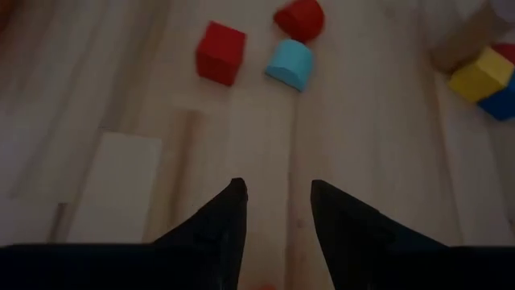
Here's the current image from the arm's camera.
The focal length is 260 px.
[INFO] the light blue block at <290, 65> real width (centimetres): 3
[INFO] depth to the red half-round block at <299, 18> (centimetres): 22
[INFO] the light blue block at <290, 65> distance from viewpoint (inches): 8
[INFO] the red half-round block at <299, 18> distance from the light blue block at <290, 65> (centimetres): 5
